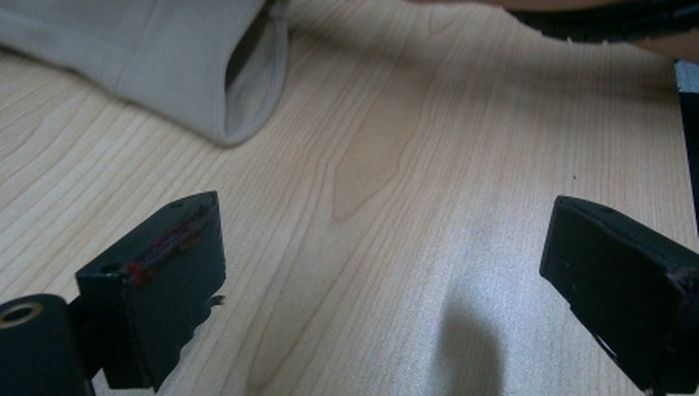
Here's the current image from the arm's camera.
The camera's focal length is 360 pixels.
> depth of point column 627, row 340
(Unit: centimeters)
About 6.8 cm
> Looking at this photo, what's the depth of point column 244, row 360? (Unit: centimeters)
About 10.3 cm
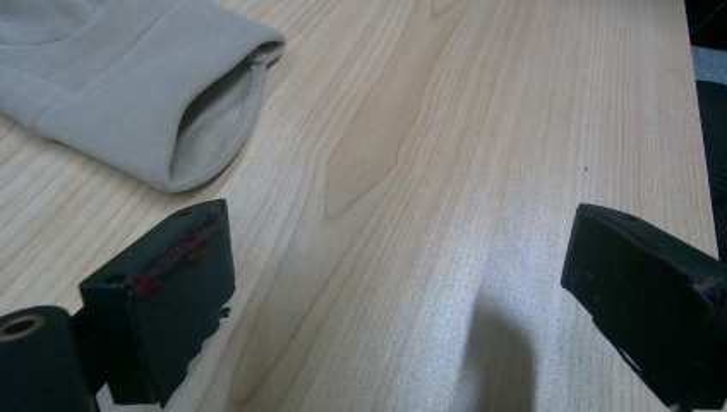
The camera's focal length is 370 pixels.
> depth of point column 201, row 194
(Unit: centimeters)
About 12.5 cm
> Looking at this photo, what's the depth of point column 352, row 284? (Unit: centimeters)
About 11.2 cm
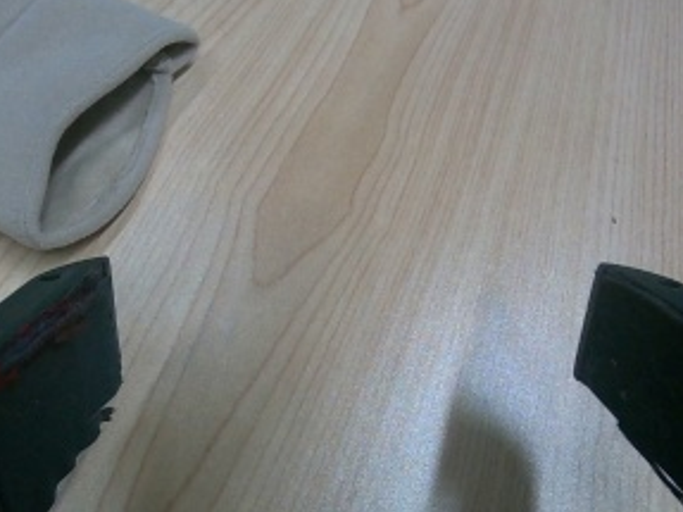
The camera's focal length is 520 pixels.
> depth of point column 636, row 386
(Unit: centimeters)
About 8.3 cm
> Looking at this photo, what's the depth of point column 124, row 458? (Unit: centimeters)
About 9.7 cm
